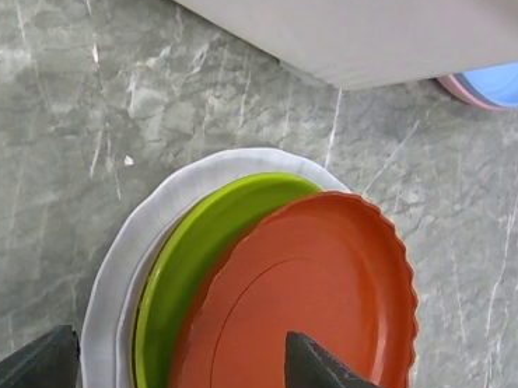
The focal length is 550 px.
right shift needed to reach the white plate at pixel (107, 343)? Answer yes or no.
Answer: No
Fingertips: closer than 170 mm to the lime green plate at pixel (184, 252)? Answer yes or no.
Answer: Yes
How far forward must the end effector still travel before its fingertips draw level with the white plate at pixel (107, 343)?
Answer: Approximately 51 mm.
